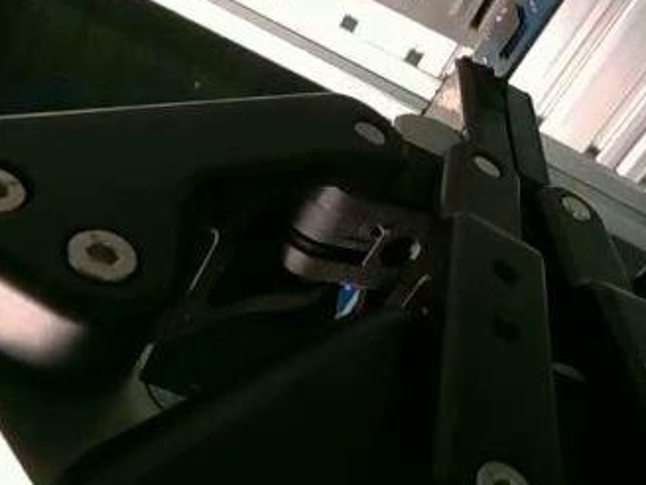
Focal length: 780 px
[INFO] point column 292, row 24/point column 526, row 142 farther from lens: point column 292, row 24
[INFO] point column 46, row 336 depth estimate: 7.4 cm
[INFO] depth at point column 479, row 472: 7.0 cm
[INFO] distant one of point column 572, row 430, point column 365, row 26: point column 365, row 26
